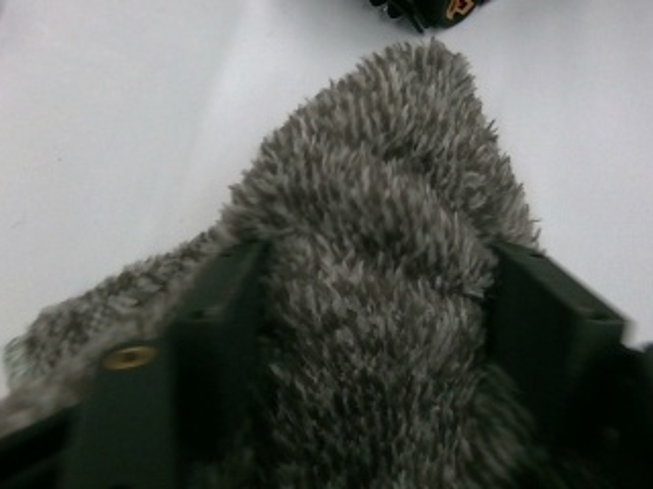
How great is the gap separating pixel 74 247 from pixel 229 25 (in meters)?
0.09

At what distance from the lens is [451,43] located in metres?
0.14

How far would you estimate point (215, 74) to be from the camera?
0.15m

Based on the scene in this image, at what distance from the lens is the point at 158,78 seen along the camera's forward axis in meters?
0.15

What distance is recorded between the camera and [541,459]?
0.08 metres

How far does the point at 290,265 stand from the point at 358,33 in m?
0.10

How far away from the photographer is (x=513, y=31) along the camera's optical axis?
0.15 meters

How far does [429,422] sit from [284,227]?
0.170 feet

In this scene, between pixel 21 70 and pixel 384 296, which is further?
pixel 21 70

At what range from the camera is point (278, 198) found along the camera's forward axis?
104 millimetres

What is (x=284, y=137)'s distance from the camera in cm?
11.3

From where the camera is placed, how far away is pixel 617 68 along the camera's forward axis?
0.446 feet

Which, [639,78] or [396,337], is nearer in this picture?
[396,337]

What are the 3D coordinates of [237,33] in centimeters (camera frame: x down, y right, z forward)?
(-7.3, -3.1, 15.3)

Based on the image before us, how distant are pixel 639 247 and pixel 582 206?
18 millimetres

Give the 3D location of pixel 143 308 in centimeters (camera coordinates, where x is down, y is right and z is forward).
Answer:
(1.4, -3.9, 9.4)

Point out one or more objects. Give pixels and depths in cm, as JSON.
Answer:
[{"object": "fuzzy grey cloth", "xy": [384, 253], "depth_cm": 9.6}]

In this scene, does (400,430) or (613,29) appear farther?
(613,29)
